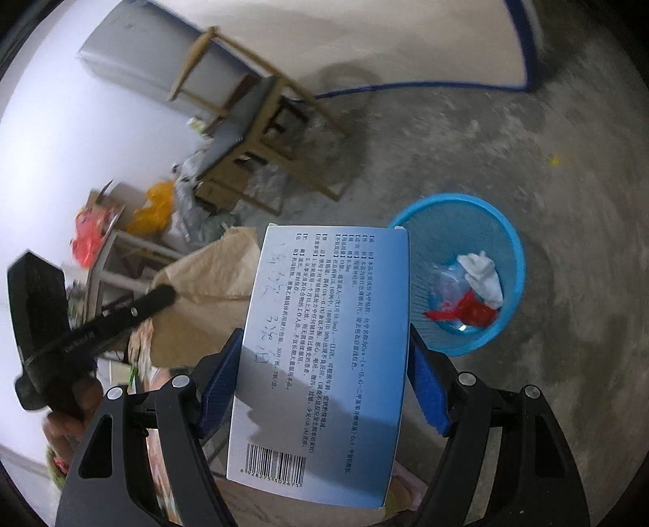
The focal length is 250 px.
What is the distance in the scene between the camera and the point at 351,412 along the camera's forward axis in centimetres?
8.1

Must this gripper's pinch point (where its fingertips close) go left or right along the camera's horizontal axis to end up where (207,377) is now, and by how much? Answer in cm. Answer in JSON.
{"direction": "left", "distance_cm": 4.2}

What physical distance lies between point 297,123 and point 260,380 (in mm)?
1463

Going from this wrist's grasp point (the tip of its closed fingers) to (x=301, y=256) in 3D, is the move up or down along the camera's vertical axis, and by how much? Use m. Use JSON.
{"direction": "up", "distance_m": 0.041}

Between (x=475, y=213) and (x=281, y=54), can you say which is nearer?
(x=475, y=213)

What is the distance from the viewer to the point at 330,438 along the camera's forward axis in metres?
0.078

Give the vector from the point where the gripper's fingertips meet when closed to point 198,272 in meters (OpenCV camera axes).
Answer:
(-0.103, -0.033, 0.059)

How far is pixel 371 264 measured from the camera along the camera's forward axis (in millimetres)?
105

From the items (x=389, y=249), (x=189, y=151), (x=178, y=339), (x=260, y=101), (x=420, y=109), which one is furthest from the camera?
(x=189, y=151)

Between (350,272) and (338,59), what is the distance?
1112 mm

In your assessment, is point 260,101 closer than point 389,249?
No

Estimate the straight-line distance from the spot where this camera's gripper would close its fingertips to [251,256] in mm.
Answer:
106

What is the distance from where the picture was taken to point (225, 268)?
19.7 cm

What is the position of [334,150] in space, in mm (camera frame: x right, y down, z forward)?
(52, -482, 946)

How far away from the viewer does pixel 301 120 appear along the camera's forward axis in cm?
118.9

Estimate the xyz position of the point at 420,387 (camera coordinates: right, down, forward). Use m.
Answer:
(0.038, 0.046, 0.083)

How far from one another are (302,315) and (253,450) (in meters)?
0.061

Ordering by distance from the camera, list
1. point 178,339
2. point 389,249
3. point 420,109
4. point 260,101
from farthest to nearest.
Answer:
1. point 420,109
2. point 260,101
3. point 178,339
4. point 389,249

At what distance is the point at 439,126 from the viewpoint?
2.050 ft

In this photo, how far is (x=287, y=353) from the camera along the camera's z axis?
9.4cm

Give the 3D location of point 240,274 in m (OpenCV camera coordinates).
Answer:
(-0.067, 0.006, 0.197)

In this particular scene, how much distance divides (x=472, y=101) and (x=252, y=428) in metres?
0.910

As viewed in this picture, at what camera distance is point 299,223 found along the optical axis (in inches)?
37.69

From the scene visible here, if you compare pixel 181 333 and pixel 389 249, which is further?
pixel 181 333

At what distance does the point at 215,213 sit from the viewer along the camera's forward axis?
144.7 cm

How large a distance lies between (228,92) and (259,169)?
0.614 metres

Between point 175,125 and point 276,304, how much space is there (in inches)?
90.47
